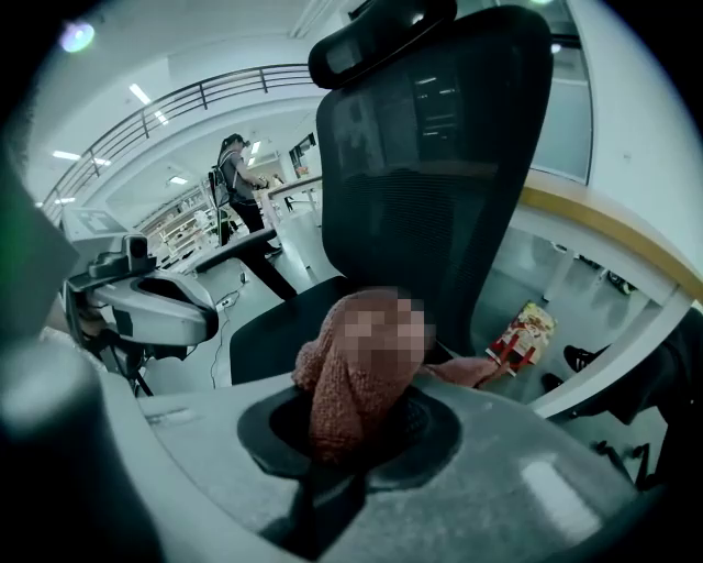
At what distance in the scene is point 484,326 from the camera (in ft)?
2.49

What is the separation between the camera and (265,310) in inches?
48.40

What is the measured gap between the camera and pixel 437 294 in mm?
244

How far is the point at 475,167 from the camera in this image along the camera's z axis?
0.14m

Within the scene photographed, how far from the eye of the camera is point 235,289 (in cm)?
158.7

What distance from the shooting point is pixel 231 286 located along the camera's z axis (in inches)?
66.04

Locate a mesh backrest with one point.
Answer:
[439, 165]

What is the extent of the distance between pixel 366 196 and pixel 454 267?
0.21 metres

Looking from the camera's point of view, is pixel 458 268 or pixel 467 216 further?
pixel 458 268

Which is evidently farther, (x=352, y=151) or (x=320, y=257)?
(x=320, y=257)

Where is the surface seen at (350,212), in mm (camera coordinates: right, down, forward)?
(-5, -164, 358)

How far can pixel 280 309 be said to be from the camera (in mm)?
503

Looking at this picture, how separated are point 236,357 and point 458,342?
1.755 ft

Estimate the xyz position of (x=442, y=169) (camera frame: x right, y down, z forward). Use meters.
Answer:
(0.114, -0.149, 0.174)

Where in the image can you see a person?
(235, 177)

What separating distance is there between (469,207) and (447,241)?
53 millimetres

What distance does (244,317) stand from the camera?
3.992ft

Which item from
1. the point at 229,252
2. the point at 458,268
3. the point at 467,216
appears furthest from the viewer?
the point at 229,252

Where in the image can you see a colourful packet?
(525,329)

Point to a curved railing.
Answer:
[198, 95]

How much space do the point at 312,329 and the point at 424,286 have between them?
30.5 cm
